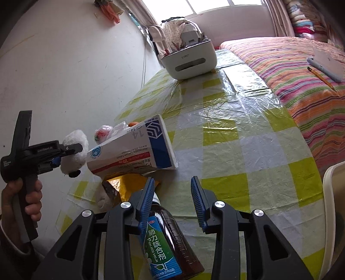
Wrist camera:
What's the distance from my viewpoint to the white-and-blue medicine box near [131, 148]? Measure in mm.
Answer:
169
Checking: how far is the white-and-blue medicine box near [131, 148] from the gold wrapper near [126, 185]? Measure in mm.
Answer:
49
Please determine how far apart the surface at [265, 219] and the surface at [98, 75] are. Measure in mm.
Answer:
953
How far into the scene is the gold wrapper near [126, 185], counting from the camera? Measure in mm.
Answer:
146
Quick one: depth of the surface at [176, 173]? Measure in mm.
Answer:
185
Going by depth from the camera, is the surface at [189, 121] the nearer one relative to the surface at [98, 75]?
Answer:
yes
